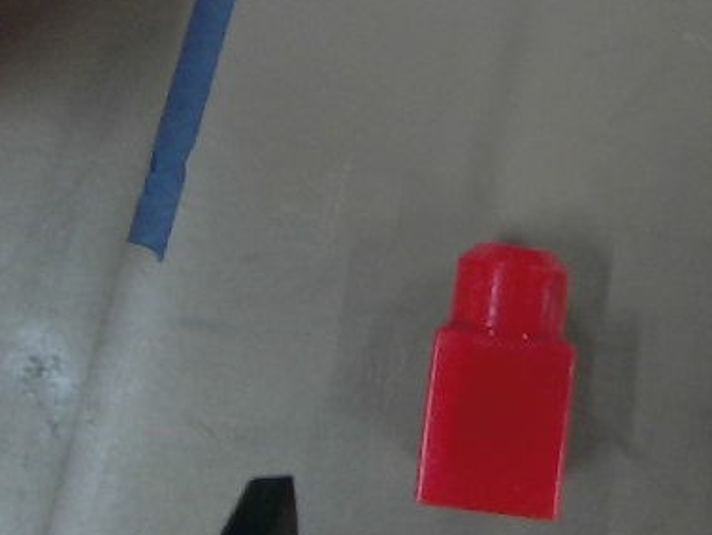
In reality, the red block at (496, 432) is 3.1 cm wide.
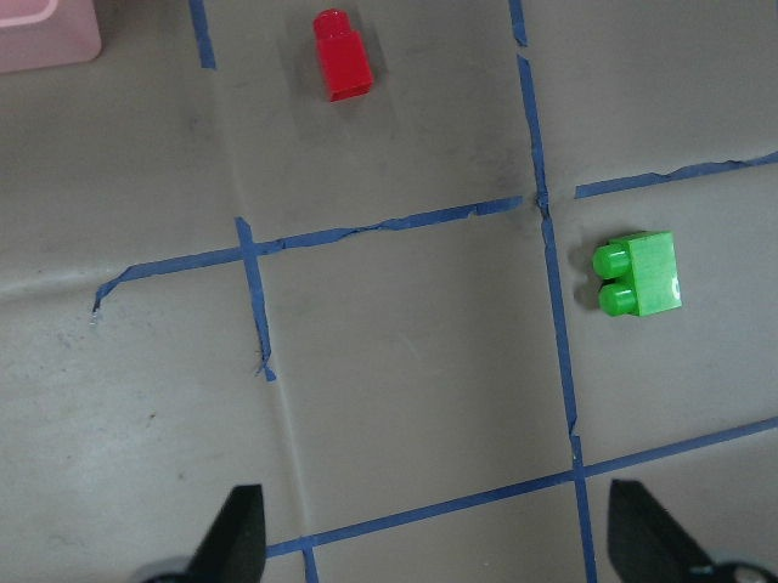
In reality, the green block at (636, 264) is 5.7 cm wide.
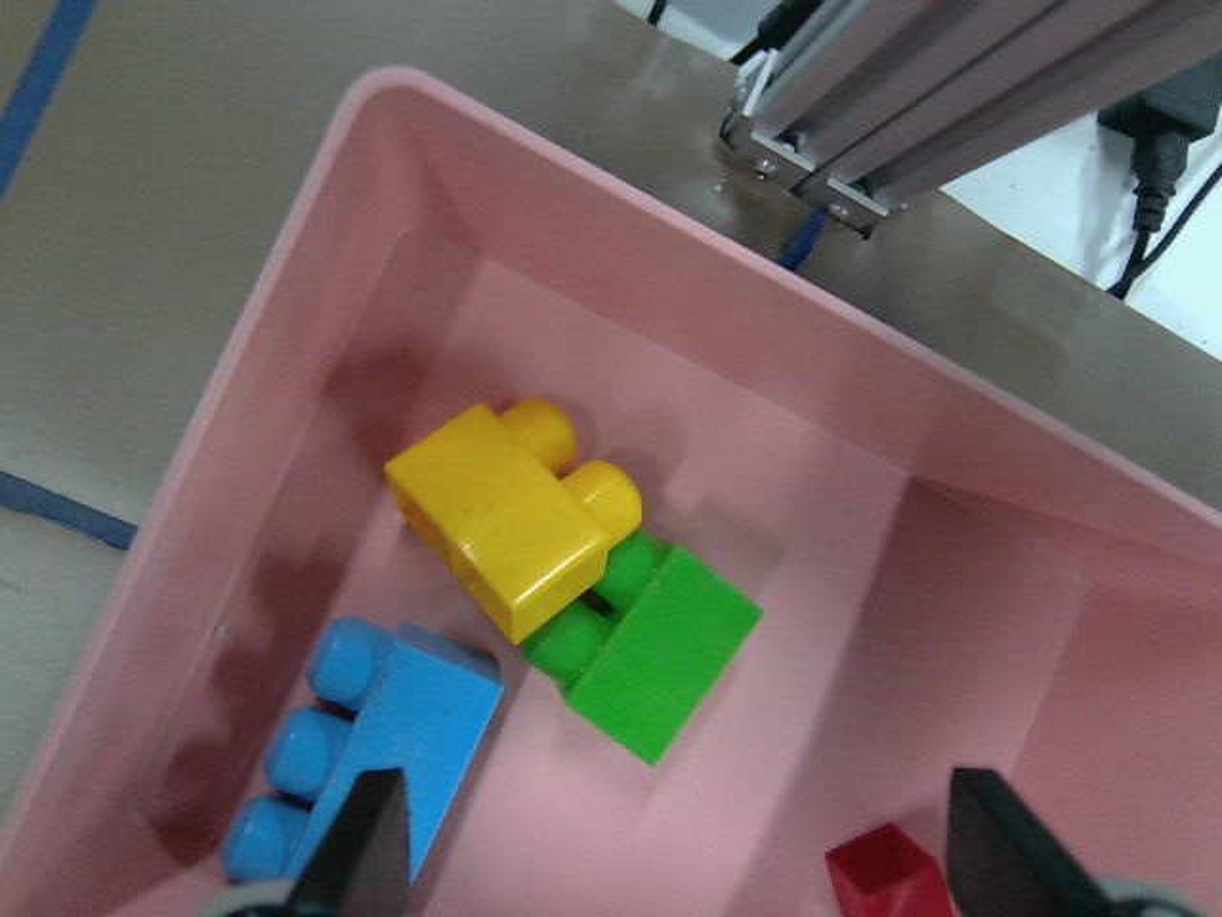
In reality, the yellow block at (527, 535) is 7.0 cm wide.
